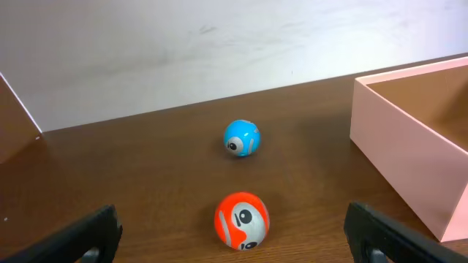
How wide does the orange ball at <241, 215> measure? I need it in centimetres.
approx. 5.5 cm
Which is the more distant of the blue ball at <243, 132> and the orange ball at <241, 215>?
the blue ball
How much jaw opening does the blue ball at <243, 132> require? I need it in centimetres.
approx. 5.8 cm
